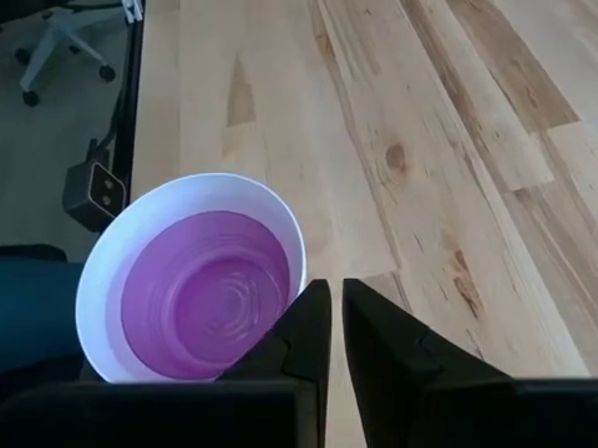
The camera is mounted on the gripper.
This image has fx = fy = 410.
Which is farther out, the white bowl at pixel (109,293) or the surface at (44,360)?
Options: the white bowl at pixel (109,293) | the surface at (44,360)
the surface at (44,360)
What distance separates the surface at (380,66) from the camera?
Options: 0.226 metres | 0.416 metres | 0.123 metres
0.416 metres
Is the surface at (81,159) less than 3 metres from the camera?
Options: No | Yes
Yes
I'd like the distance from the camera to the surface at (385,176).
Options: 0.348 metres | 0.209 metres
0.348 metres
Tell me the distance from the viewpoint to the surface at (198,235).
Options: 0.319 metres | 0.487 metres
0.319 metres
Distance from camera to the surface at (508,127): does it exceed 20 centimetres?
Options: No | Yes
Yes
